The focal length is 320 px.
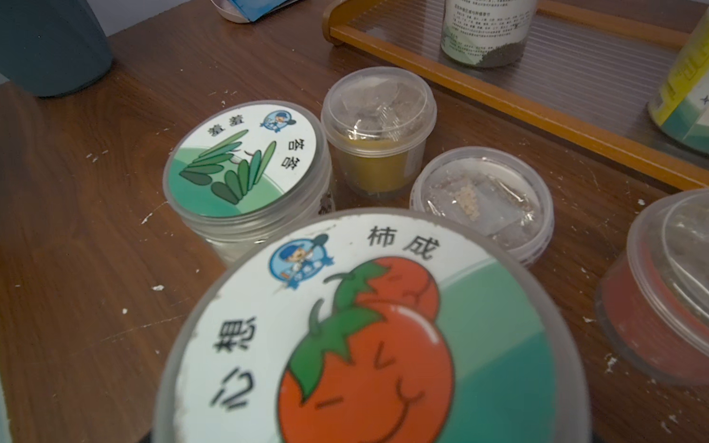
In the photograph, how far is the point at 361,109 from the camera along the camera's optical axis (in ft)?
0.753

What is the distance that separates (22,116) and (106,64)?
0.361 feet

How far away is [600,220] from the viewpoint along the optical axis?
22.8 cm

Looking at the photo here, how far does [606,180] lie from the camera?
24.7 centimetres

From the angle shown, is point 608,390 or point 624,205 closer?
point 608,390

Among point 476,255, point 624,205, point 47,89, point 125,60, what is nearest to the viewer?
point 476,255

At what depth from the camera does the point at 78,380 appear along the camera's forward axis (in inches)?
7.80

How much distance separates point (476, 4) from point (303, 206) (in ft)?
0.803

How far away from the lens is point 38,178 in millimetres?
311

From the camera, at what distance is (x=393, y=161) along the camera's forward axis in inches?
8.64

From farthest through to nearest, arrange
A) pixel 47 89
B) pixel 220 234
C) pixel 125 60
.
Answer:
pixel 125 60 > pixel 47 89 > pixel 220 234

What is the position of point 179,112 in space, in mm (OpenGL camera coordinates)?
(-197, 115, -355)

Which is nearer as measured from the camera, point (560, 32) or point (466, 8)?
point (466, 8)

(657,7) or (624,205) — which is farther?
(657,7)

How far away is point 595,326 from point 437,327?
176 millimetres

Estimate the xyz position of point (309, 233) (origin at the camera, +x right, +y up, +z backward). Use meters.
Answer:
(-0.013, -0.003, -0.093)

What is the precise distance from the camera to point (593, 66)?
0.308 m

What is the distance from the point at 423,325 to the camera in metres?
0.068

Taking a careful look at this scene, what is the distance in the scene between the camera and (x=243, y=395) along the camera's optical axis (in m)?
0.063

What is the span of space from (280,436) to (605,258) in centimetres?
23.6

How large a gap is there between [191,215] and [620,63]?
15.66 inches

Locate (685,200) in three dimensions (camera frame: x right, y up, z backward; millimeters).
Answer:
(163, 10, -156)

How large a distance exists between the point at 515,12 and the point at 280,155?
25.6 cm
